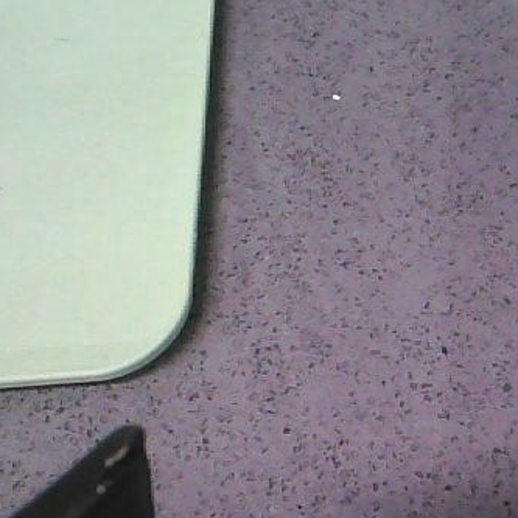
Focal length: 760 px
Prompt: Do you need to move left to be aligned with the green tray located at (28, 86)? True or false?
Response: True

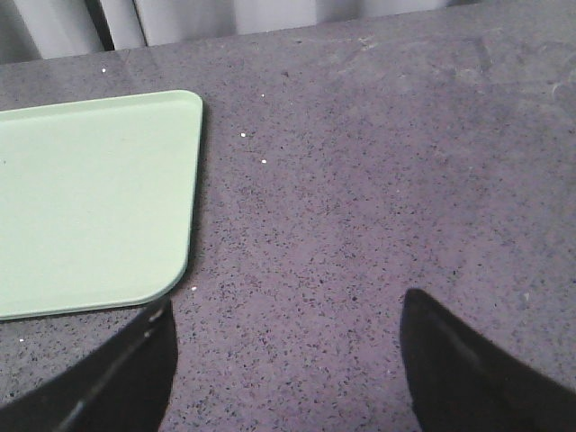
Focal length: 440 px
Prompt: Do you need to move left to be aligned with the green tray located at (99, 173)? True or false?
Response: True

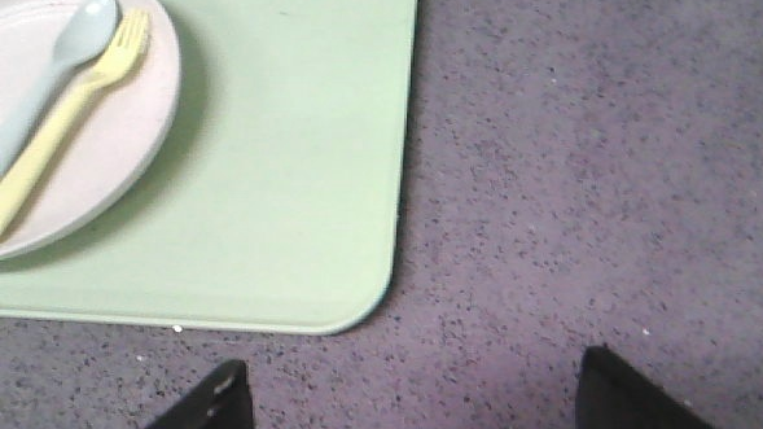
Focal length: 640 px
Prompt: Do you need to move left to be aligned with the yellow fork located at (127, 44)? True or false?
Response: True

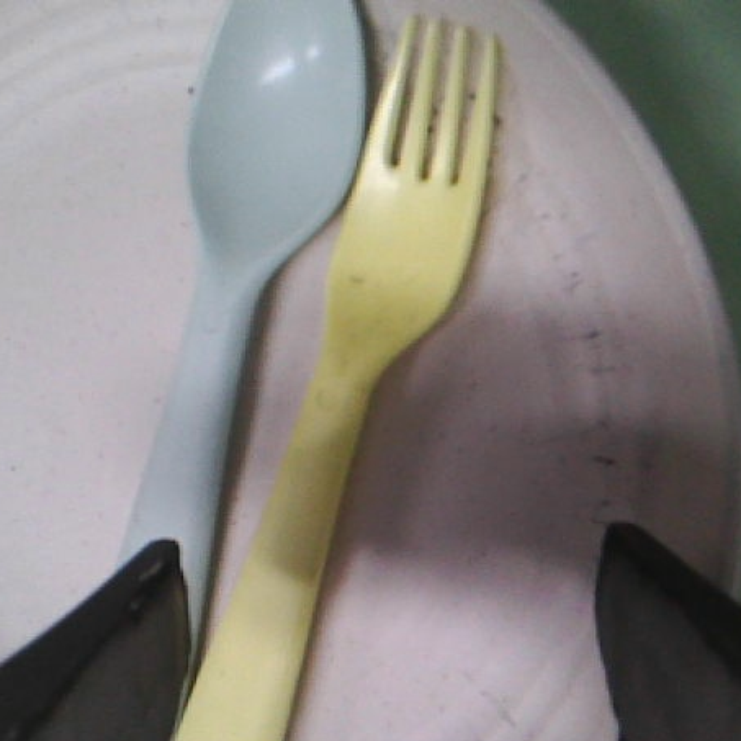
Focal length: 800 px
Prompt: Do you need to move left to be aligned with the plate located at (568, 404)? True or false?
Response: False

